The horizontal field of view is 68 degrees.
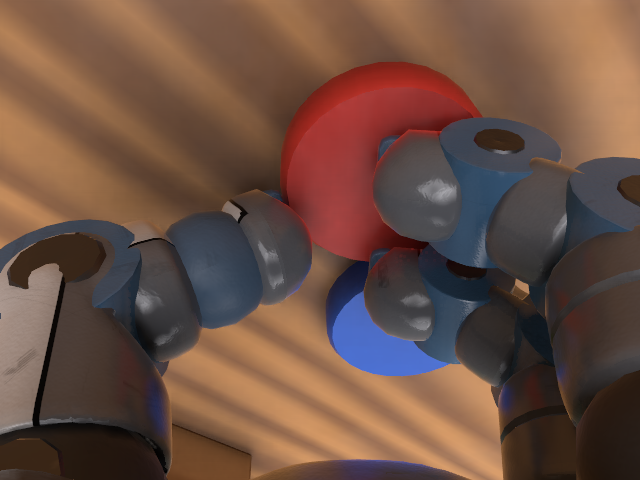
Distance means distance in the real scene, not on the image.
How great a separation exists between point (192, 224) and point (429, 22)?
61 millimetres

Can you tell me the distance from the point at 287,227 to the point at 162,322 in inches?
1.15

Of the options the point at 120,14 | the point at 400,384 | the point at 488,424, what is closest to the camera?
the point at 120,14

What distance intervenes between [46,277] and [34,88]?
0.046 meters

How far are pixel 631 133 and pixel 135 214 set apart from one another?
4.76 inches

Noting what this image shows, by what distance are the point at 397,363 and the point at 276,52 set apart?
0.098 metres

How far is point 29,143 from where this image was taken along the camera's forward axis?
0.105 meters

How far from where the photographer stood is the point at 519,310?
9.3cm

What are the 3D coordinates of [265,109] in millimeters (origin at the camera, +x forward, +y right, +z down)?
(102, -12, -28)

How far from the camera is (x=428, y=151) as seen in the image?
3.31 inches

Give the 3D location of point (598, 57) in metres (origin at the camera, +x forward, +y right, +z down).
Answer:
(0.099, 0.058, -0.038)

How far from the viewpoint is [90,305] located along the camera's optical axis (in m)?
0.071

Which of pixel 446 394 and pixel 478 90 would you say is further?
pixel 446 394

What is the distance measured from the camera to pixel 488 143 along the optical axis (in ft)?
0.273

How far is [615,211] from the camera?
6.7 cm

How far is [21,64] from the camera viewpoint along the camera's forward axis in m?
0.094

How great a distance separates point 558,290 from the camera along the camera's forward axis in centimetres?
6.7

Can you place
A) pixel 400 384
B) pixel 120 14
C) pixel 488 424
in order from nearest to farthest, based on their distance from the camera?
pixel 120 14 < pixel 400 384 < pixel 488 424

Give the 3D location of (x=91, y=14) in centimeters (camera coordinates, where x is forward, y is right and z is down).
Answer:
(8.9, -4.3, -4.2)

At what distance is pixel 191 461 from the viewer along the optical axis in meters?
0.176

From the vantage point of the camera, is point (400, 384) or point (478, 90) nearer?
point (478, 90)

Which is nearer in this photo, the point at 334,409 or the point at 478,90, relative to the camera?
the point at 478,90

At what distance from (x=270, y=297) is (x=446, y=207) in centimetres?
3.9
